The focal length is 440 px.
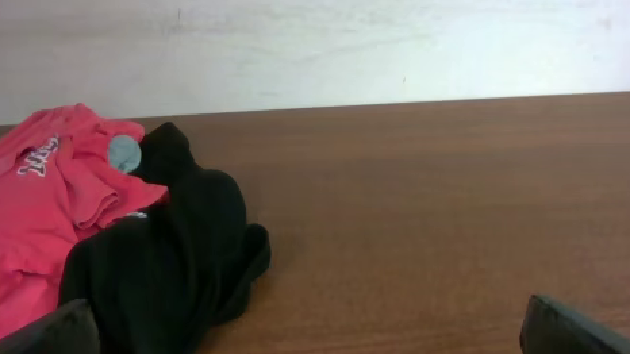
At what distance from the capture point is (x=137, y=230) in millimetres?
308

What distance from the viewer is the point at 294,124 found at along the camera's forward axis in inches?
22.60

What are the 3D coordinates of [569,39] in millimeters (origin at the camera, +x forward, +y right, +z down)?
(577, 340, -183)

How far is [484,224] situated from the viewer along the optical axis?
384 mm

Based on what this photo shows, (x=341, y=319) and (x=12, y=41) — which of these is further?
(x=12, y=41)

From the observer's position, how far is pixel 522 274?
1.089ft

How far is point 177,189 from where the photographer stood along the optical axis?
37.6 cm

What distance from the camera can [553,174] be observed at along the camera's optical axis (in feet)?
1.457

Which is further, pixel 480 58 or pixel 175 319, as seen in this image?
pixel 480 58

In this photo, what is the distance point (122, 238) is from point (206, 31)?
14.00 inches

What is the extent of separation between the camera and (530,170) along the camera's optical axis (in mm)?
451

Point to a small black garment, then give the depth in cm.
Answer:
[172, 265], 30.3 cm

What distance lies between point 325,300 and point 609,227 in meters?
0.252

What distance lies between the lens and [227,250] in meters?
0.335

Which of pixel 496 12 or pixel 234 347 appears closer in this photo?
pixel 234 347

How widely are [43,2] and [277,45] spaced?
298 millimetres

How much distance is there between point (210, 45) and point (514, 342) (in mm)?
484

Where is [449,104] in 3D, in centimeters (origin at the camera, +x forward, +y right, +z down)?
(60.4, 18.5, -10.0)
